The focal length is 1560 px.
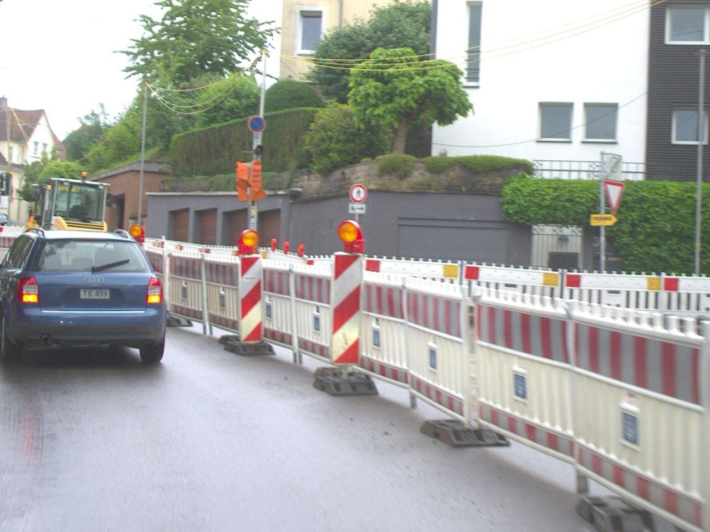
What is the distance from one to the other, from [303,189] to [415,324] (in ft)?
90.3

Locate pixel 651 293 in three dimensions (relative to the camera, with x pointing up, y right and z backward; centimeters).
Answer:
(-62, 669, -3513)

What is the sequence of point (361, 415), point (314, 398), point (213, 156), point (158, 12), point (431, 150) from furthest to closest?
1. point (158, 12)
2. point (213, 156)
3. point (431, 150)
4. point (314, 398)
5. point (361, 415)

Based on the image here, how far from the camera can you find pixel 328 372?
15316 mm

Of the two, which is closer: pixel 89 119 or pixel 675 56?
pixel 675 56

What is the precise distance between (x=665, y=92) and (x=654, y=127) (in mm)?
898

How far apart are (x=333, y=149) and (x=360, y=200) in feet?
18.0

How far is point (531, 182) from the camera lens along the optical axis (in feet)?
117

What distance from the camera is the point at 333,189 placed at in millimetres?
39792

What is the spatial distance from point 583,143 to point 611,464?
30.8 meters

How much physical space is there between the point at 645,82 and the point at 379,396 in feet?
85.0

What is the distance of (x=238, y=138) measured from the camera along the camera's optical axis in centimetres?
4705

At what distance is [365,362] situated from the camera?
14.4 metres

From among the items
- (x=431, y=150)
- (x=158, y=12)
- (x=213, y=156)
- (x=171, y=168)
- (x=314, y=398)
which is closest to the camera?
(x=314, y=398)

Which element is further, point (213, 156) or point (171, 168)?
point (171, 168)

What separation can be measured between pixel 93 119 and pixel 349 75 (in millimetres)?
26842

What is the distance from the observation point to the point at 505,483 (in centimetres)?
956

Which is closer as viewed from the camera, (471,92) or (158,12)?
(471,92)

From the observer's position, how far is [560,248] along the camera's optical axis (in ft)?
124

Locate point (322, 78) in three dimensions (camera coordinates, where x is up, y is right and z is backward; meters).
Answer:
(6.78, -1.19, -56.86)

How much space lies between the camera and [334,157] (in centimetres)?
3962

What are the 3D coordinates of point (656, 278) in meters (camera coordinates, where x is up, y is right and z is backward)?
(-0.26, 6.46, -33.37)

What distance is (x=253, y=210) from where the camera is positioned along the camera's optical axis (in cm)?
4528
